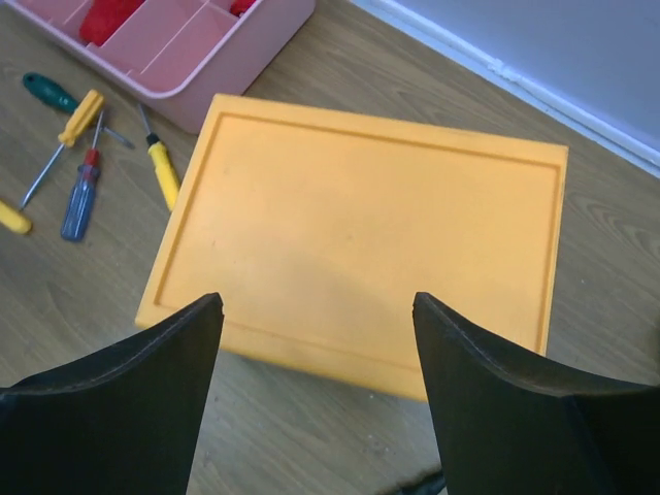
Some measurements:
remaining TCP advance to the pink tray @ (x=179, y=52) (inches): 13.4
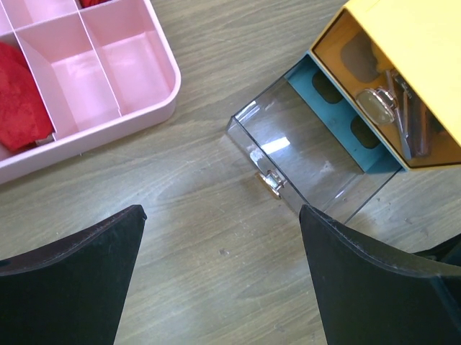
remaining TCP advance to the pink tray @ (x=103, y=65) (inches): 6.9
